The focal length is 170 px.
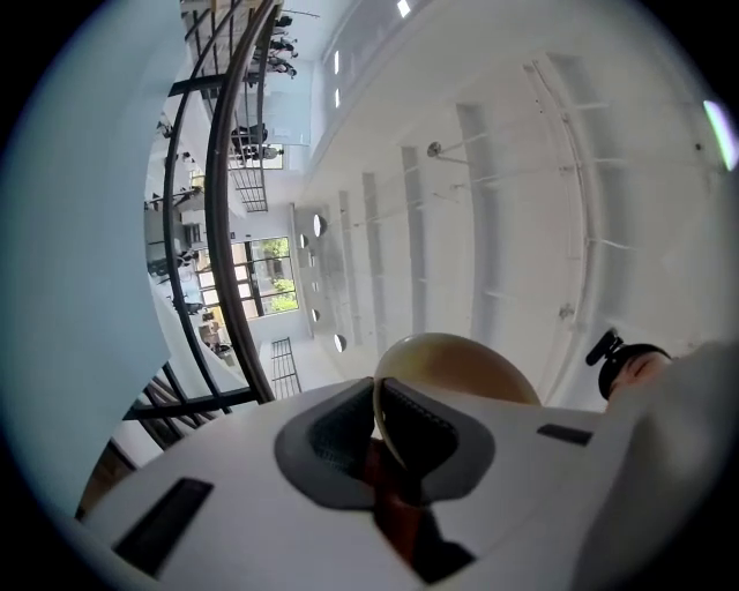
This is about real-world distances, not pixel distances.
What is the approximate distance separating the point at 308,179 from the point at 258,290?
5.046m

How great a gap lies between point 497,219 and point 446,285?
4.617ft

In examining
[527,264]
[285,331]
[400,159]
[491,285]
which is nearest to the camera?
[527,264]

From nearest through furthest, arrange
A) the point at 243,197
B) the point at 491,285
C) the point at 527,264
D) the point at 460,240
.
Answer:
the point at 527,264
the point at 491,285
the point at 460,240
the point at 243,197

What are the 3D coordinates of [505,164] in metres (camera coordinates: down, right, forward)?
(-1.649, 1.699, 1.583)

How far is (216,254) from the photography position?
0.488 m

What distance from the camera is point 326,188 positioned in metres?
4.950

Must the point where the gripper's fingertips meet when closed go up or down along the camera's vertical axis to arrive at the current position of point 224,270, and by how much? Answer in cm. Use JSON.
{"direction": "up", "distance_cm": 13.5}

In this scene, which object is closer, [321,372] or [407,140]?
[407,140]

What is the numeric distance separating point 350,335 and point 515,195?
20.250ft

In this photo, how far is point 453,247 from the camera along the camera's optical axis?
2701 mm

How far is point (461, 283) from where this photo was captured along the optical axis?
2.678 metres

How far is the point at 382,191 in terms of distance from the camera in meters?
3.905

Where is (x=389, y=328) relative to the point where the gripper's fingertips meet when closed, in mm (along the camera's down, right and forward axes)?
(935, 486, 4676)

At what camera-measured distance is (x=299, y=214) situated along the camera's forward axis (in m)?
6.698

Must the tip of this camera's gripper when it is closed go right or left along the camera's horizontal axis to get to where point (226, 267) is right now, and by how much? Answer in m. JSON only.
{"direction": "left", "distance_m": 0.536}

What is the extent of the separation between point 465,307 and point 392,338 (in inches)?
104.48

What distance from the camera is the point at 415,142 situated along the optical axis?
8.874ft

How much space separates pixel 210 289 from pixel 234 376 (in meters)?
5.869

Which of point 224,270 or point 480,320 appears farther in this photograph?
point 480,320

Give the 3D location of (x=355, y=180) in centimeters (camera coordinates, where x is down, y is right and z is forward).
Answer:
(-329.8, -49.7, 455.0)

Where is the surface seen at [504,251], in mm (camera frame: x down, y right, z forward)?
(-564, 1761, 1963)

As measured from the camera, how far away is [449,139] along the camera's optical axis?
209.9 cm

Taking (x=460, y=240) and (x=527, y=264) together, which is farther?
(x=460, y=240)

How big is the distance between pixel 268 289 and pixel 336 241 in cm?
371.1

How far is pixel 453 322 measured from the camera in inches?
117.49

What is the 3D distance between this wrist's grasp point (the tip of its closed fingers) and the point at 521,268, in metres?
2.553
